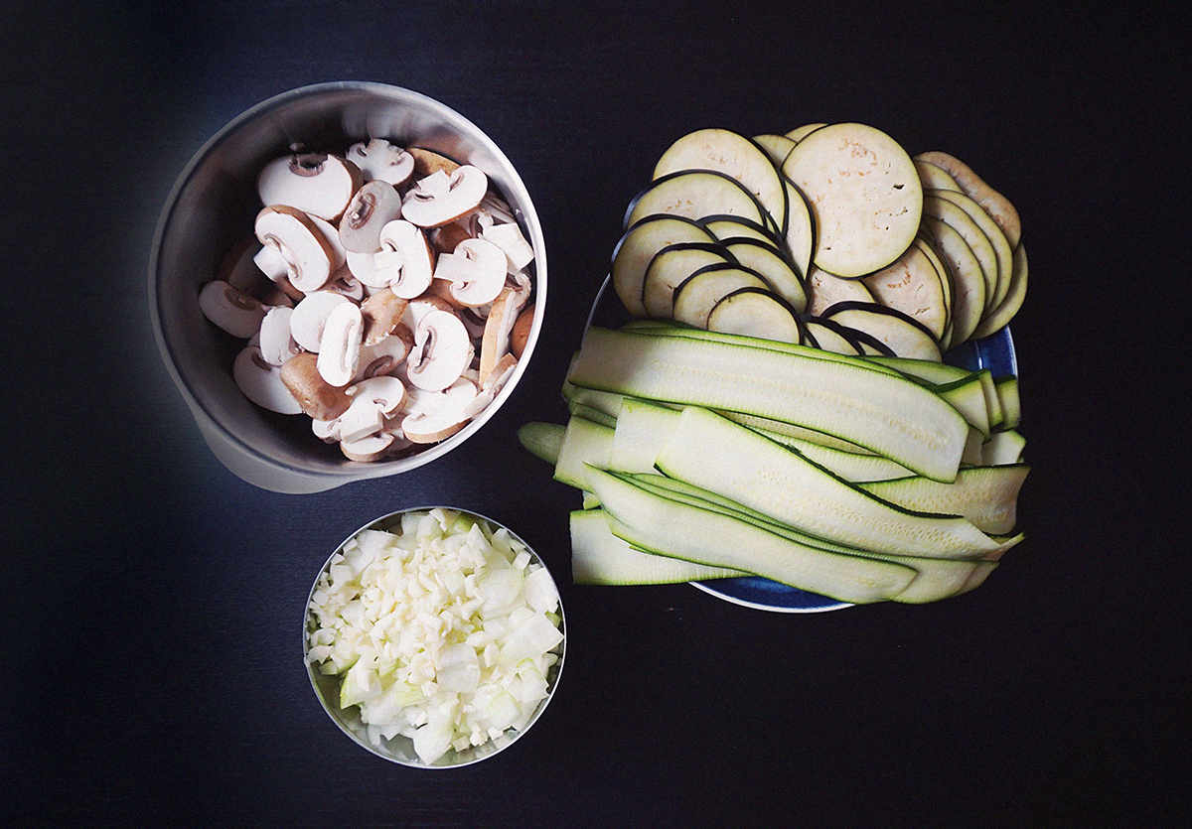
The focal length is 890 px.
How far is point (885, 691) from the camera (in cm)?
54.9
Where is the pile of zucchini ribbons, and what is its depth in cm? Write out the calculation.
Location: (783, 464)
Opposite edges: (519, 435), (1019, 488)
Apparent size = sqrt((1019 - 519)^2 + (488 - 435)^2) = 503 px
Actual size ≈ 26.7 cm
Depth = focal length * actual size / apparent size = 890 * 26.7 / 503 = 47.2 cm
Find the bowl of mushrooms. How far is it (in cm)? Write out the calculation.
Location: (347, 286)
Opposite edges: (239, 476), (447, 107)
Apparent size = sqrt((447 - 239)^2 + (476 - 107)^2) = 424 px
Actual size ≈ 20.0 cm
Depth = focal length * actual size / apparent size = 890 * 20.0 / 424 = 42.0 cm
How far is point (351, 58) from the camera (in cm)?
53.2
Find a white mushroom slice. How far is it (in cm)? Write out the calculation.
Location: (310, 184)
Opposite edges: (256, 181), (362, 184)
Apparent size = sqrt((362 - 256)^2 + (184 - 181)^2) = 106 px
Actual size ≈ 4.9 cm
Depth = focal length * actual size / apparent size = 890 * 4.9 / 106 = 41.1 cm
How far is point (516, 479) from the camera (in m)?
0.534
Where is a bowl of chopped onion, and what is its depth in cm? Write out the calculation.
Location: (434, 636)
Opposite edges: (315, 584), (553, 691)
Apparent size = sqrt((553 - 315)^2 + (691 - 584)^2) = 261 px
Actual size ≈ 14.3 cm
Depth = focal length * actual size / apparent size = 890 * 14.3 / 261 = 48.8 cm
